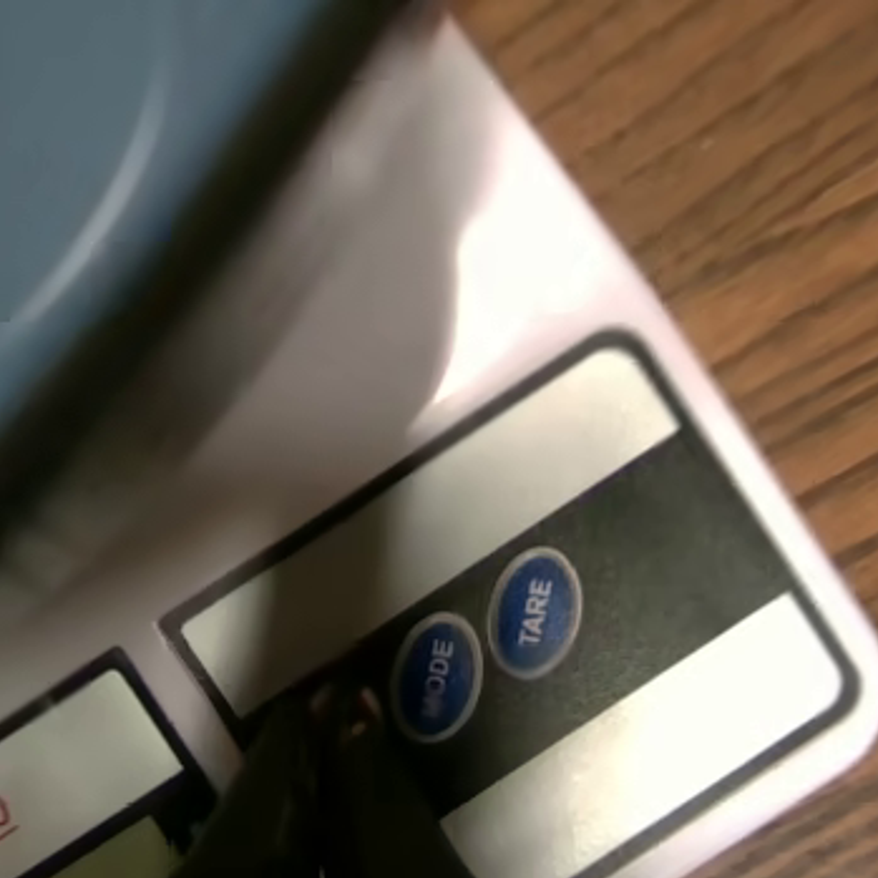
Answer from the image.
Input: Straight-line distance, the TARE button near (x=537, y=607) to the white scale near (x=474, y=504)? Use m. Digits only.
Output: 0.015
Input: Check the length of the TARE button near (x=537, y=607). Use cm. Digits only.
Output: 1.6
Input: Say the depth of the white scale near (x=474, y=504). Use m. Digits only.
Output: 0.100
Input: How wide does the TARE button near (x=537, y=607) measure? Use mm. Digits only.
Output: 11
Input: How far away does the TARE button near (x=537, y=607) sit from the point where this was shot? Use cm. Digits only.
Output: 9.9
